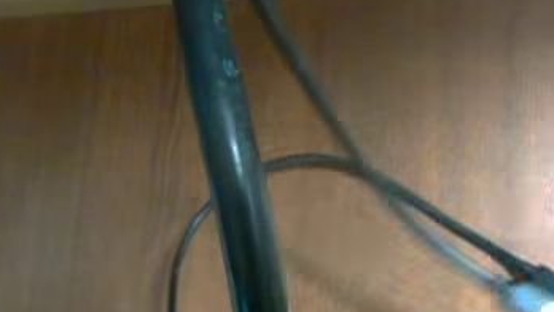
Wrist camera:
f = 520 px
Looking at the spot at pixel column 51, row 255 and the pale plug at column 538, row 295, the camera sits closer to the pale plug at column 538, row 295.
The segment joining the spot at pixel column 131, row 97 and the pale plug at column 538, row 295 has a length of 339 millimeters.
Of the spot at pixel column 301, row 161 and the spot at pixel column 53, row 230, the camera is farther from the spot at pixel column 53, row 230.
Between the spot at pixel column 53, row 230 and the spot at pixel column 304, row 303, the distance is 231 millimeters.
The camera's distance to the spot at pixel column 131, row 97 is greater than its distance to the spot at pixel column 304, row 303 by 84 millimeters.
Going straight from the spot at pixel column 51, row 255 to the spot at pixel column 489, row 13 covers 389 millimeters.
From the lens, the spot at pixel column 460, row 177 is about 339 millimeters away.
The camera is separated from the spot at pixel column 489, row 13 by 355 millimeters.
